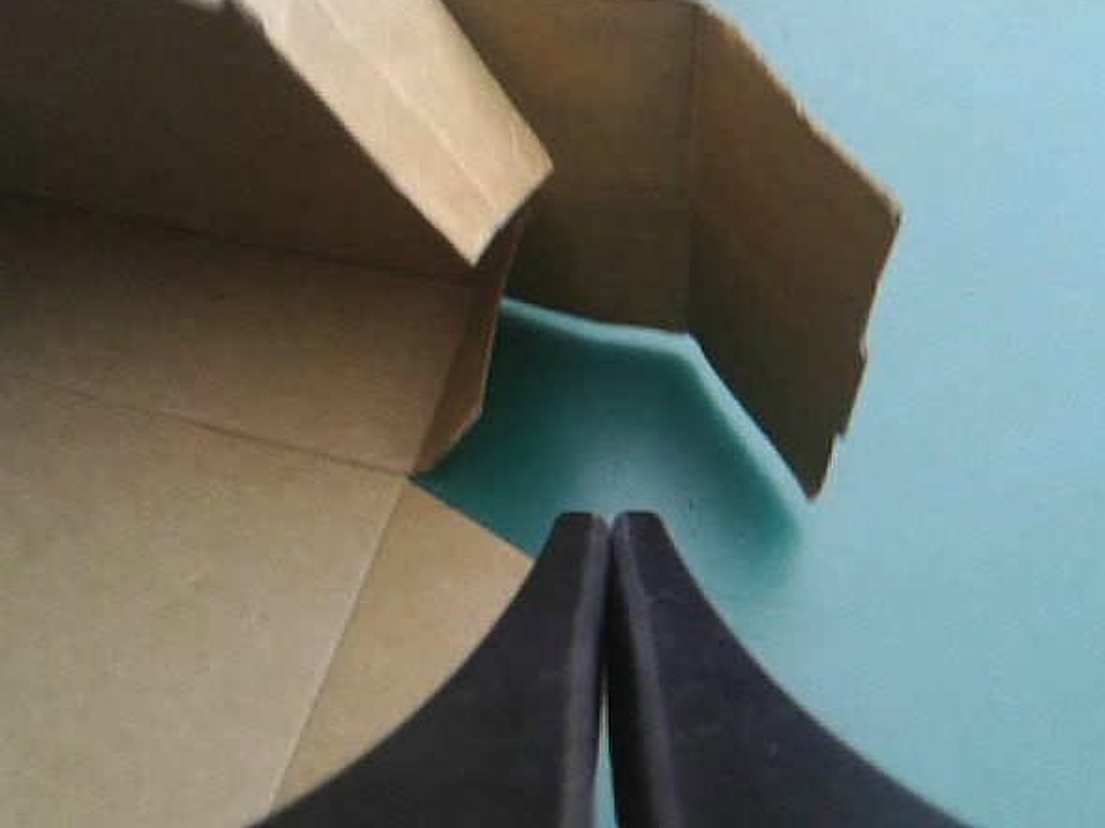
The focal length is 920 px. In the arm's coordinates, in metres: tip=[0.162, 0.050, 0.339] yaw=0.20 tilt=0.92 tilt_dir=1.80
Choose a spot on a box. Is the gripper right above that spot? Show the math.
Box: at (302, 205)
Where the gripper would land: (625, 796)
Gap right in the picture ≈ -0.139 m
Gap up in the picture ≈ 0.224 m
Picture right, in the arm's axes = (cos(yaw), sin(yaw)) = (cos(0.20), sin(0.20)) = (0.980, 0.199)
Picture up, in the arm's axes = (-sin(yaw), cos(yaw)) = (-0.199, 0.980)
Move = gap right × picture right + gap up × picture up = -0.139 × (0.980, 0.199) + 0.224 × (-0.199, 0.980) = (-0.181, 0.192) m
New position = tip + move = (0.162, 0.050) + (-0.181, 0.192) = (-0.019, 0.242) m
Distance to move = √((-0.181)² + 0.192²) = 0.264 m
Lined up (within 0.02 m)? 0.264 ≥ 0.02, so no
